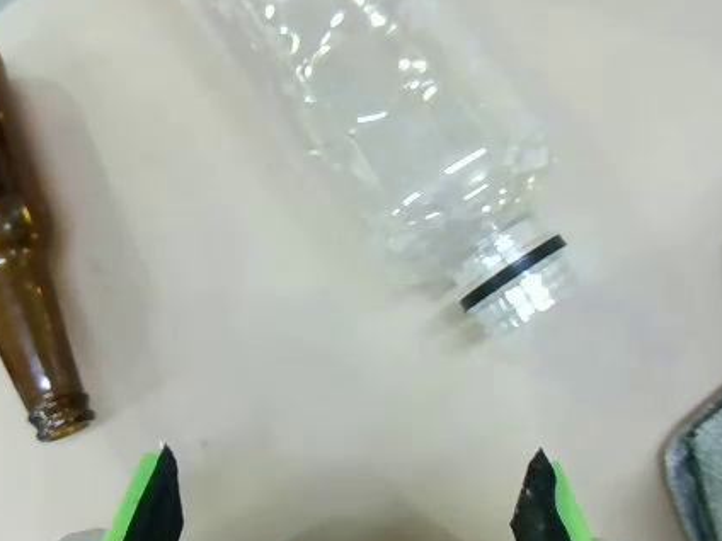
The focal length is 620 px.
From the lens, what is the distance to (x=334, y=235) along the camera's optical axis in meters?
0.251

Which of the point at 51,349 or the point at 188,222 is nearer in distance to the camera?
the point at 51,349

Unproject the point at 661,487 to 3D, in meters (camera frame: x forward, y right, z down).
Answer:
(0.226, 0.127, 0.087)

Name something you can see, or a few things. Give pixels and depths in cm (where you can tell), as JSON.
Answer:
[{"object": "brown bottle", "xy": [2, 237], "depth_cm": 21.7}, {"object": "large clear plastic bottle", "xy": [356, 92]}]

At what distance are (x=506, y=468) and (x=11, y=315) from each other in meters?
0.206

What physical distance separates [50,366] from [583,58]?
0.856 feet

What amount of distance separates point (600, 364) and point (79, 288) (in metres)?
0.225

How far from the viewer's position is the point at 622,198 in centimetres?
24.6

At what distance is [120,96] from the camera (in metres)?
0.269

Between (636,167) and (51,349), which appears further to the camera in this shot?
(636,167)

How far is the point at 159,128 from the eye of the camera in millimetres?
264

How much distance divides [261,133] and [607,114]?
0.151m

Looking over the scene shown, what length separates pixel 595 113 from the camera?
252mm

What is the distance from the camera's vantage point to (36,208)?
9.31 inches

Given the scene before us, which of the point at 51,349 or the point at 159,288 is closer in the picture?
the point at 51,349

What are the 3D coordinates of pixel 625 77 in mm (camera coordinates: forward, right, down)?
(254, 121, -88)

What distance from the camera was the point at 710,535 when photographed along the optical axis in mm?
198

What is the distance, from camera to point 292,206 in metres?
0.254
